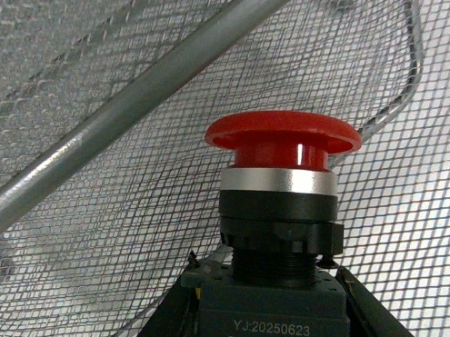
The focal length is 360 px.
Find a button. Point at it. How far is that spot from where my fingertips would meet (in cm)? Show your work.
Where the fingertips would meet: pixel (261, 264), depth ≈ 10.2 cm
Button: pixel (284, 138), depth ≈ 7.8 cm
Ahead = object depth - fingertip depth = 7.8 - 10.2 = -2.4 cm
Right of the fingertips ≈ 0.3 cm
Down from the fingertips ≈ -3.2 cm
Total distance = sqrt(ahead^2 + right^2 + down^2) = sqrt((-2.4)^2 + 0.3^2 + (-3.2)^2) = 4.0 cm
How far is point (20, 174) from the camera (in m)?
0.095
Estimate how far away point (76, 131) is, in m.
0.096
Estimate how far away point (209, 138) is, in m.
0.085
